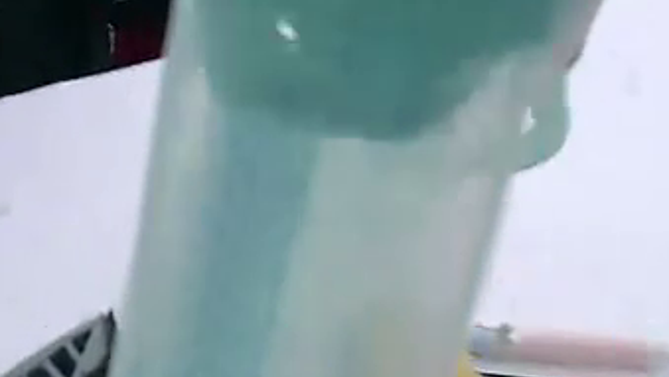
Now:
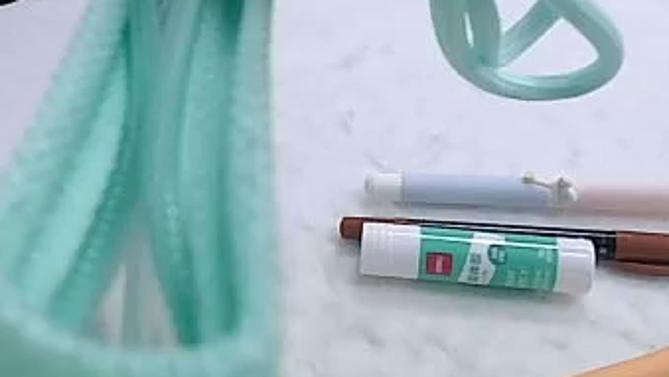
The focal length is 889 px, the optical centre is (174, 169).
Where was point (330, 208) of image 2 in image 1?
hidden
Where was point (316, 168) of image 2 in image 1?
hidden
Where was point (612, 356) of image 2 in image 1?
out of view
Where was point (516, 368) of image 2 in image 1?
out of view
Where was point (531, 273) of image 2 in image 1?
out of view
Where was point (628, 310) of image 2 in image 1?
out of view
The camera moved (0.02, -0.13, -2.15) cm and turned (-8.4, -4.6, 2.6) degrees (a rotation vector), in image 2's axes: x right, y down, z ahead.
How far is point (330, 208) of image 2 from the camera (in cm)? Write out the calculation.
Same point in image 1: hidden, so can't triangulate
Depth ≈ 36.1 cm
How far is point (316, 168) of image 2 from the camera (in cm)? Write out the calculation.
Same point in image 1: hidden, so can't triangulate
Depth ≈ 37.9 cm
